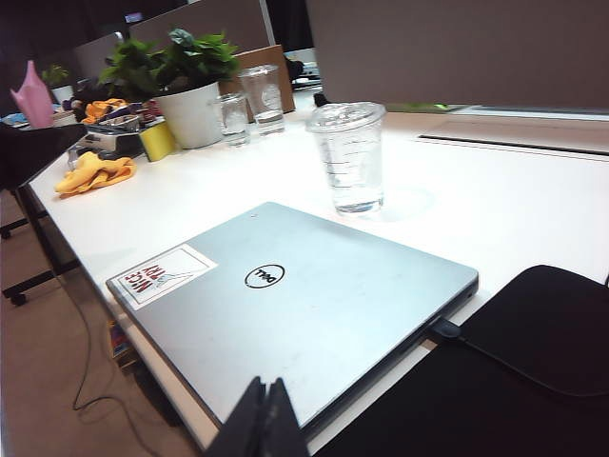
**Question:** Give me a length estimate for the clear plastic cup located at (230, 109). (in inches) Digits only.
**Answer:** 4.5

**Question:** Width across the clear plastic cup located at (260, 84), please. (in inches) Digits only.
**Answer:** 2.9

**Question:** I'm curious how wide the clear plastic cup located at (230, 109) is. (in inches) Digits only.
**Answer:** 2.6

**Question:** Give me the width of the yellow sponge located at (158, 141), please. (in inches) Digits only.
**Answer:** 2.9

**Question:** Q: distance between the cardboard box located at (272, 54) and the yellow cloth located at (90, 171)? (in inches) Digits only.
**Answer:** 21.1

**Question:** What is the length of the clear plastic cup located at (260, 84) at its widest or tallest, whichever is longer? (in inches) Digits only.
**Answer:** 5.9

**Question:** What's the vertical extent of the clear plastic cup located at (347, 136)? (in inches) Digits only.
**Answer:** 5.0

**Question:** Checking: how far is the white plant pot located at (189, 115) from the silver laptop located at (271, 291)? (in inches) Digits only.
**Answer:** 28.4

